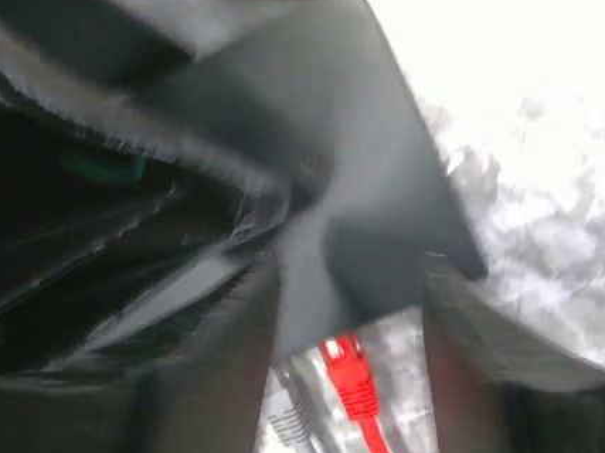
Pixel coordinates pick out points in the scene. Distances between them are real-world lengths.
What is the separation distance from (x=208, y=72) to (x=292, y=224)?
5.4 centimetres

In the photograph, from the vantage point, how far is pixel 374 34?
16.1 cm

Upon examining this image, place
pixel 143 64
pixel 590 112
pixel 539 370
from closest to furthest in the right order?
pixel 539 370
pixel 590 112
pixel 143 64

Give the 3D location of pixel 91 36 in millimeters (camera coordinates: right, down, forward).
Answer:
(-66, -60, 179)

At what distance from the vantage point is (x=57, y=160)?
11.3 cm

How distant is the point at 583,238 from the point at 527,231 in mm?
18

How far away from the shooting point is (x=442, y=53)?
7.08 inches

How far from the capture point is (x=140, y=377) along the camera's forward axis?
0.232ft

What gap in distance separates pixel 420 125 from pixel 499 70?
39mm

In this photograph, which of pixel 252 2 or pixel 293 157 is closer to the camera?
pixel 293 157

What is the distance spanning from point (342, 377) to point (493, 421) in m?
0.132

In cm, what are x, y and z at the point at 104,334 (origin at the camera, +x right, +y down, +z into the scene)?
(-4.7, 2.6, 14.1)

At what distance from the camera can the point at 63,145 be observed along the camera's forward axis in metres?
0.112

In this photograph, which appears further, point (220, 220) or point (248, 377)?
point (220, 220)

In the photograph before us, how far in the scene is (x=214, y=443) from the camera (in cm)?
9.6

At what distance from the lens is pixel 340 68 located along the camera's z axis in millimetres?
165

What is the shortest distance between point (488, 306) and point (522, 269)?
0.306 ft

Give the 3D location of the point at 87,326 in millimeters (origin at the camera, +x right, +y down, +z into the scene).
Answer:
(-48, 22, 134)

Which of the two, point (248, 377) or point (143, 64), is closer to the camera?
point (248, 377)

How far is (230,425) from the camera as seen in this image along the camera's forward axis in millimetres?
105

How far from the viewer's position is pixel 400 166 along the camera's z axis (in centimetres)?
16.5

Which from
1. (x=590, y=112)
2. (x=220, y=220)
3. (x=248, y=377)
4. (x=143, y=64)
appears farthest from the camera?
(x=143, y=64)

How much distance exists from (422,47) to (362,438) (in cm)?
14.4
